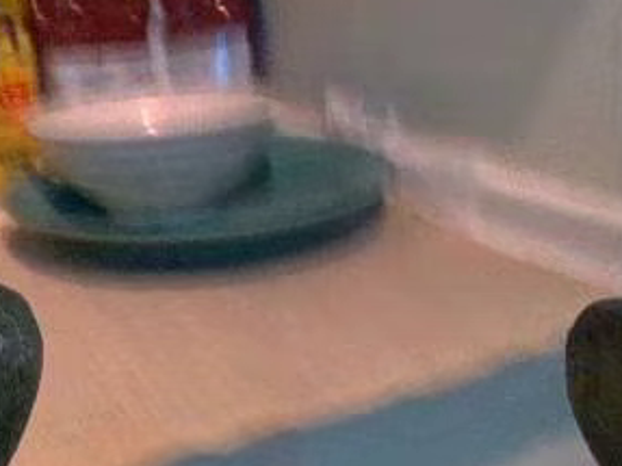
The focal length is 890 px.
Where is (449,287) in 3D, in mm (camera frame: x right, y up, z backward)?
(64, -26, -421)

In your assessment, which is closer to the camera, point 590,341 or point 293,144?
point 590,341

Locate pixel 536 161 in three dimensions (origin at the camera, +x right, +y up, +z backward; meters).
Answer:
(0.112, 0.035, -0.455)

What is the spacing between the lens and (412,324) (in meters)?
0.38

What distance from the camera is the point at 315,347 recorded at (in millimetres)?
366

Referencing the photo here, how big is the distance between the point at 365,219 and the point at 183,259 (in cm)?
11.3

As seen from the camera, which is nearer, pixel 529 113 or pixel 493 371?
pixel 493 371

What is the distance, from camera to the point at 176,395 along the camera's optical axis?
0.33m

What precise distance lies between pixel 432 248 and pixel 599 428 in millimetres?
372

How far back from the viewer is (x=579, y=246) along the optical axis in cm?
42.8

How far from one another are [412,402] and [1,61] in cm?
39.4

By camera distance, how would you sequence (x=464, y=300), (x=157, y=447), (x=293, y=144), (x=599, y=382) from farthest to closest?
1. (x=293, y=144)
2. (x=464, y=300)
3. (x=157, y=447)
4. (x=599, y=382)

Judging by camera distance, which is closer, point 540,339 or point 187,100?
point 540,339

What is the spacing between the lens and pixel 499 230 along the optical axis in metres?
0.47

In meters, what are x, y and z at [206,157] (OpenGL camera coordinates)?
(-0.057, 0.041, -0.478)

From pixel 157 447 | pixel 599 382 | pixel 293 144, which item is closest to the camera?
pixel 599 382

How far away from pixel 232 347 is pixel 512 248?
0.550 ft

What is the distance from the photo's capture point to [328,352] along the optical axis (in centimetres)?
36.1

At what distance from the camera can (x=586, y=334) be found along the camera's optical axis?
102mm

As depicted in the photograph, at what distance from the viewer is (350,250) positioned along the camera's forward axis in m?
0.47

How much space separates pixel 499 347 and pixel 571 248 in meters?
0.09

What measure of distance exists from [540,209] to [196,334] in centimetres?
18.3

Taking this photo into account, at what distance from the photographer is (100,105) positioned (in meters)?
0.60
